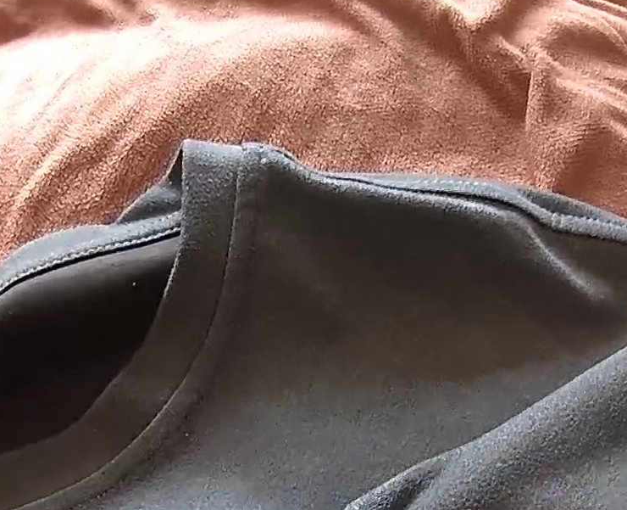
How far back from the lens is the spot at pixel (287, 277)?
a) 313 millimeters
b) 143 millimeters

b)

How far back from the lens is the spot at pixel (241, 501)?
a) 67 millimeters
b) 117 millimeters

b)

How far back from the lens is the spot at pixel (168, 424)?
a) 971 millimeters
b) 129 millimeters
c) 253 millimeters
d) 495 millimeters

b)

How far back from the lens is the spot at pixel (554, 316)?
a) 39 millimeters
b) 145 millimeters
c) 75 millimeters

b)

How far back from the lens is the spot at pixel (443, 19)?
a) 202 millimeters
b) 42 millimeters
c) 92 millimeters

a)

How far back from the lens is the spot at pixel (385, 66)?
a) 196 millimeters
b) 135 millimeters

a)

